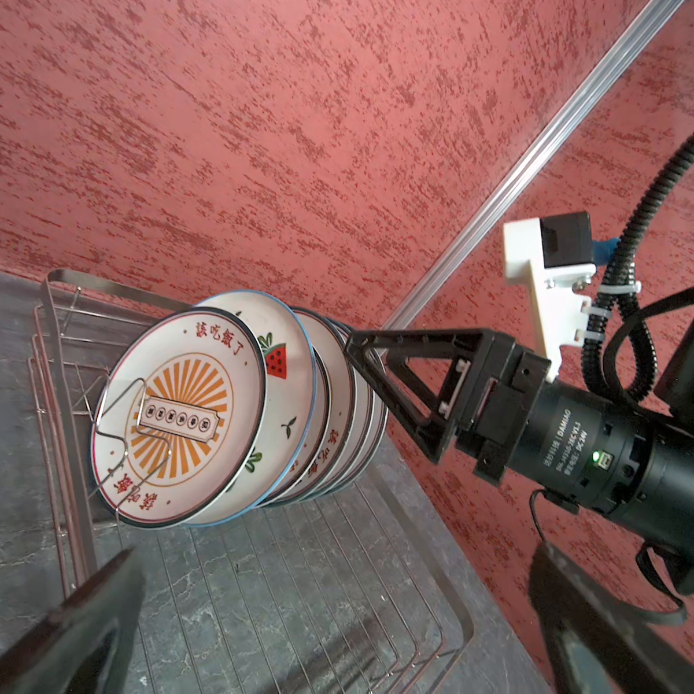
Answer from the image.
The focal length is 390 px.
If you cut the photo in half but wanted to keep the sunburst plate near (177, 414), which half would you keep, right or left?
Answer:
Left
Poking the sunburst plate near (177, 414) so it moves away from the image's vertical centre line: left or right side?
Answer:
Right
